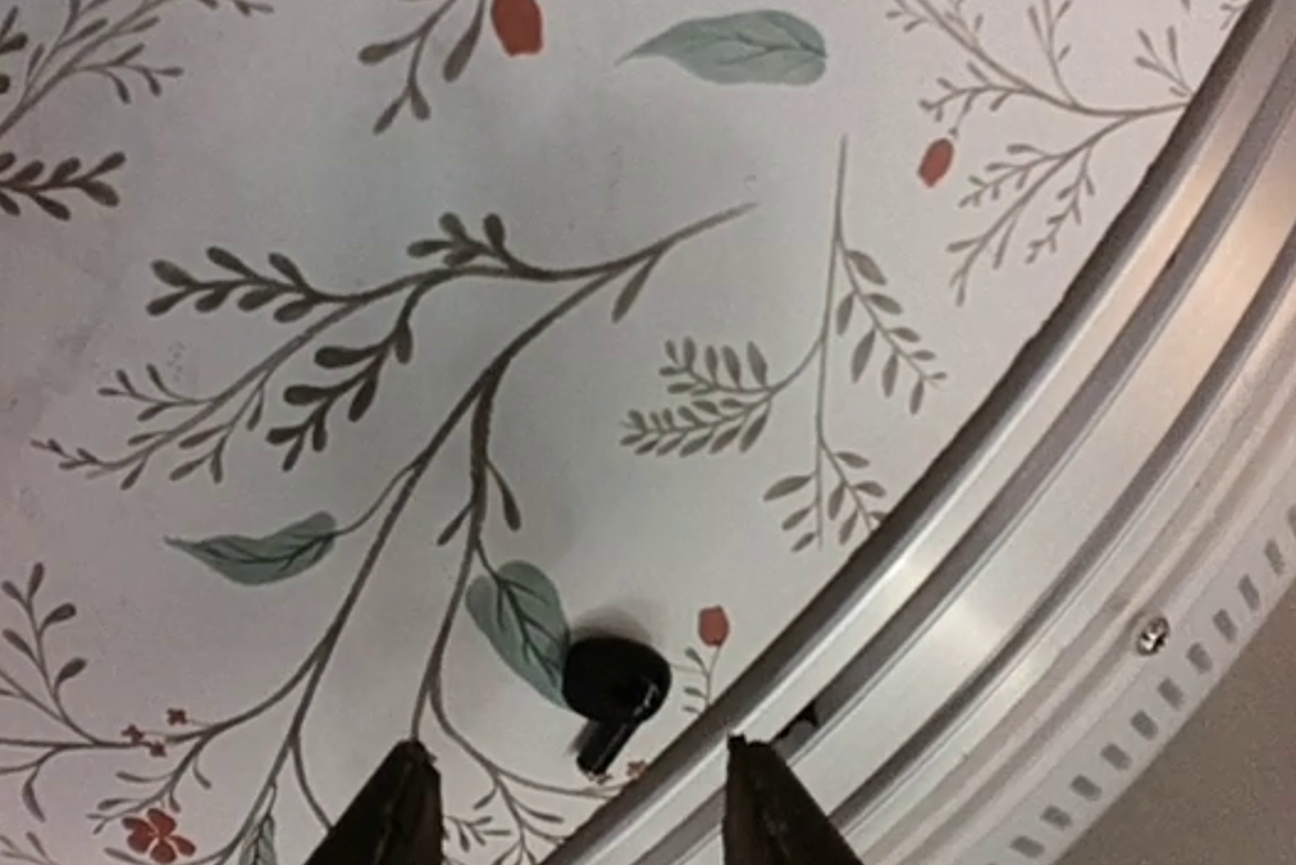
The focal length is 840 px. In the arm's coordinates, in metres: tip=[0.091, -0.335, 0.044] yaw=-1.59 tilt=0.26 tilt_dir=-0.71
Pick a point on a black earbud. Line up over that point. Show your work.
Black earbud: pixel (614, 676)
Where the gripper would land: (541, 602)
Offset right in the image ≈ 0.011 m
Offset up in the image ≈ -0.013 m
Image right, in the arm's axes = (cos(yaw), sin(yaw)) = (cos(-1.59), sin(-1.59)) = (-0.019, -1.000)
Image up, in the arm's axes = (-sin(yaw), cos(yaw)) = (1.000, -0.019)
Move = offset right × image right + offset up × image up = 0.011 × (-0.019, -1.000) + (-0.013) × (1.000, -0.019) = (-0.013, -0.011) m
New position = tip + move = (0.091, -0.335) + (-0.013, -0.011) = (0.078, -0.346) m
Length of the move = √((-0.013)² + (-0.011)²) = 0.017 m
Already lined up (within 0.02 m)? 0.017 < 0.02, so yes
